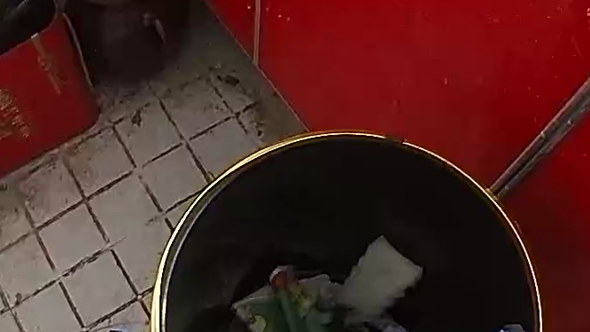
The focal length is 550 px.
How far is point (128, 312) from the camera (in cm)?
78.9
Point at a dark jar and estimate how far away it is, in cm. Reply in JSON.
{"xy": [126, 9], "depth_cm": 78.6}
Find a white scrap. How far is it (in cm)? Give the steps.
Position in the image: (383, 275)
Endpoints: (353, 268), (395, 302)
Size in the image = sqrt((395 - 353)^2 + (302 - 268)^2) = 54 px
Real size ≈ 4.9 cm
Depth = focal length * real size / size in the image = 550 * 4.9 / 54 = 49.9 cm
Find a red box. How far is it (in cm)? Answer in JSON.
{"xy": [4, 114], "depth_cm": 73.1}
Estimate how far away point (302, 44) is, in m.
0.652
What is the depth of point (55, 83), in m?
0.752
